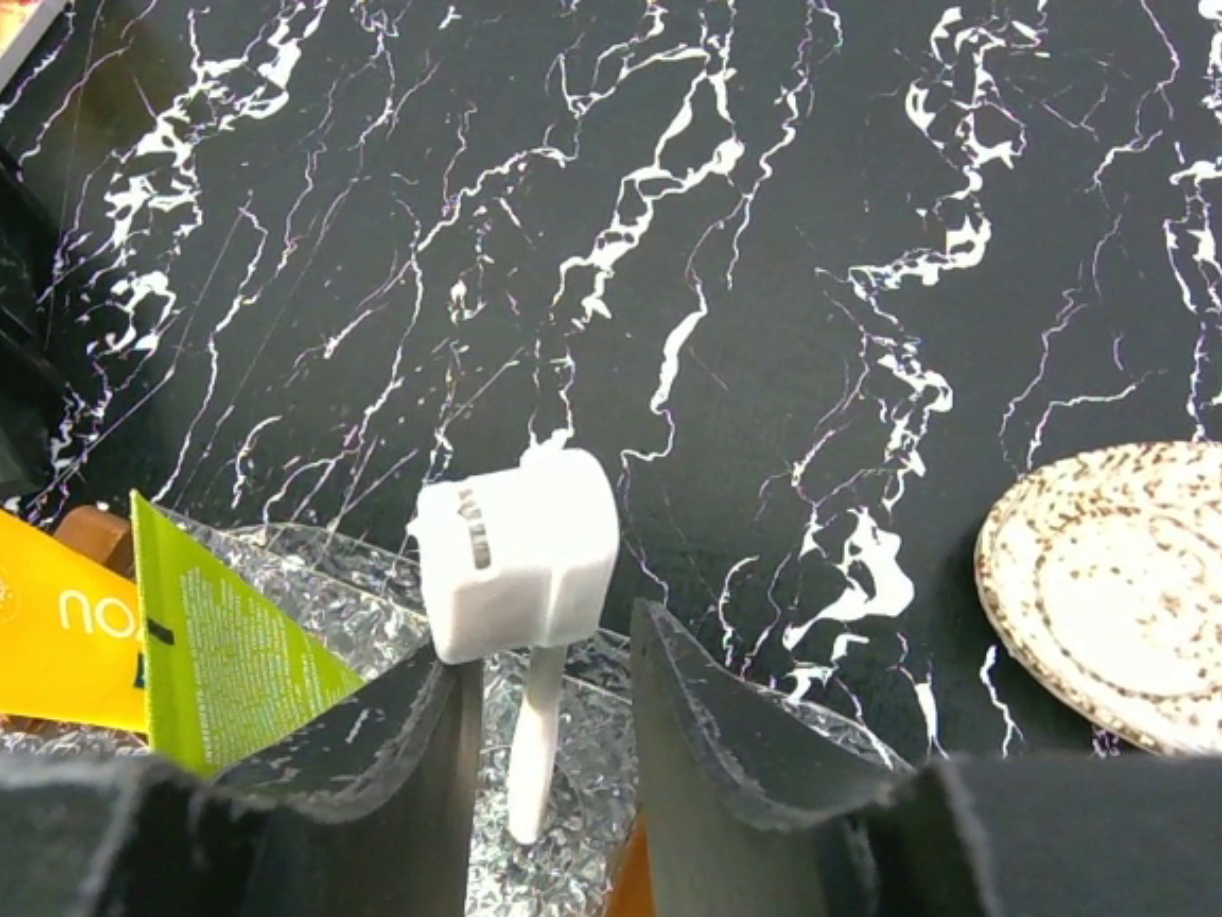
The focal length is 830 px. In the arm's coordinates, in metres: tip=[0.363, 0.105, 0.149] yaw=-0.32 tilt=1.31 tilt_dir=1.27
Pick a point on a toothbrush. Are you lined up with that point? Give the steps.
Toothbrush: pixel (516, 557)
Going straight down, the gripper lands at: (560, 626)
Gap right in the image ≈ -0.002 m
Gap up in the image ≈ -0.004 m
Image right, in the arm's axes = (cos(yaw), sin(yaw)) = (cos(-0.32), sin(-0.32)) = (0.949, -0.315)
Image up, in the arm's axes = (-sin(yaw), cos(yaw)) = (0.315, 0.949)
Move = gap right × image right + gap up × image up = -0.002 × (0.949, -0.315) + (-0.004) × (0.315, 0.949) = (-0.003, -0.003) m
Goal = tip + move = (0.363, 0.105) + (-0.003, -0.003) = (0.360, 0.102) m
Length of the move = √((-0.003)² + (-0.003)²) = 0.004 m
Lined up (within 0.02 m)? 0.004 < 0.02, so yes
